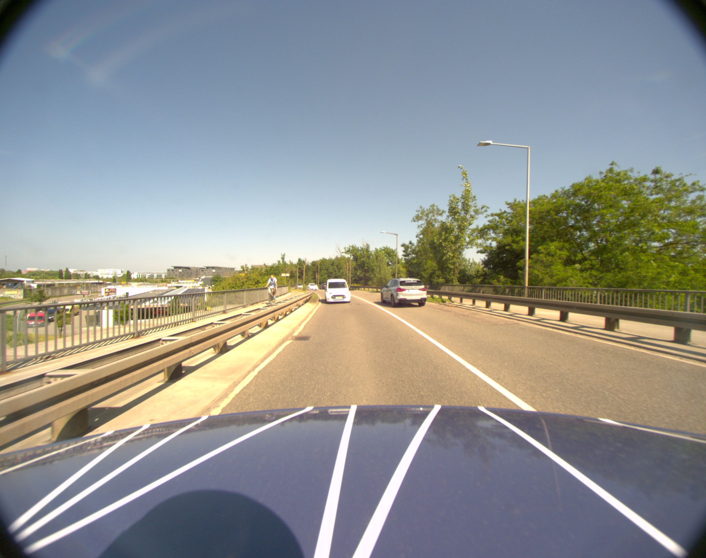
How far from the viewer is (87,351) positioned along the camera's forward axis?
16.3ft

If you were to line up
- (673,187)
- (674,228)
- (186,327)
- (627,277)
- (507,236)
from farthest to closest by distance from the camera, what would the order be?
(507,236)
(673,187)
(674,228)
(627,277)
(186,327)

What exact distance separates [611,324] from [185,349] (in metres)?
9.19

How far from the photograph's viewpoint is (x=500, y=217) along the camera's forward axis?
2438 cm

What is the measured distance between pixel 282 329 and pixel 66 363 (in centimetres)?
458

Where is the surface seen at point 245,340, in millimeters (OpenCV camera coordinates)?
(-2727, 1461, 6190)

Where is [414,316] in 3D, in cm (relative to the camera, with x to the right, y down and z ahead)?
(269, 154, 1111)

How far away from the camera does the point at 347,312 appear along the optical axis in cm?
1309

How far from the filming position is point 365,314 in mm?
12244

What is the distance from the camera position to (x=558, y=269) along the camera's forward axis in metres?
12.3

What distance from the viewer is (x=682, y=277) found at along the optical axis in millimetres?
11680

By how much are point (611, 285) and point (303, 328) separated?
568 inches

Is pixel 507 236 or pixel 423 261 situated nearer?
pixel 507 236

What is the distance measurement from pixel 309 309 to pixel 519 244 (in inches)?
559

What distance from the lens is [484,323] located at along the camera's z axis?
899 centimetres

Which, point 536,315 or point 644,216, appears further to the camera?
point 644,216

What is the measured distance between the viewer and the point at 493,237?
23.0 meters

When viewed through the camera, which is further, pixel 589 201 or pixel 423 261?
pixel 423 261

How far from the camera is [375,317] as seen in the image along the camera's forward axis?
11.0 m

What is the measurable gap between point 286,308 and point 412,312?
6.44 meters

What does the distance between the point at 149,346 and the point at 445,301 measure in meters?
14.3

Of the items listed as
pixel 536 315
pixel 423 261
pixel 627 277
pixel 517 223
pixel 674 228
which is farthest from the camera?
pixel 423 261

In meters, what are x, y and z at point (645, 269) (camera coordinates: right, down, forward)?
(13.65, -0.58, 11.65)
